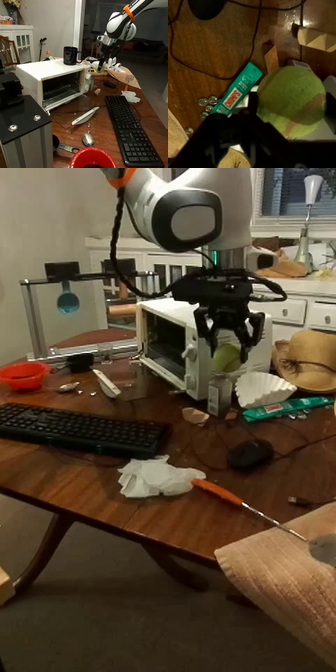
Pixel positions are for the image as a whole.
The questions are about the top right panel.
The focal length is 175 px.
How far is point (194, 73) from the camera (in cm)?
32.9
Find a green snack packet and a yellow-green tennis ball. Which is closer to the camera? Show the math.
Green snack packet: pixel (237, 91), depth ≈ 32.7 cm
Yellow-green tennis ball: pixel (290, 96), depth ≈ 13.6 cm
Compare the depths: 13.6 < 32.7
Closer: yellow-green tennis ball
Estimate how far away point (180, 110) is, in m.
0.375
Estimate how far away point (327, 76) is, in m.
0.337
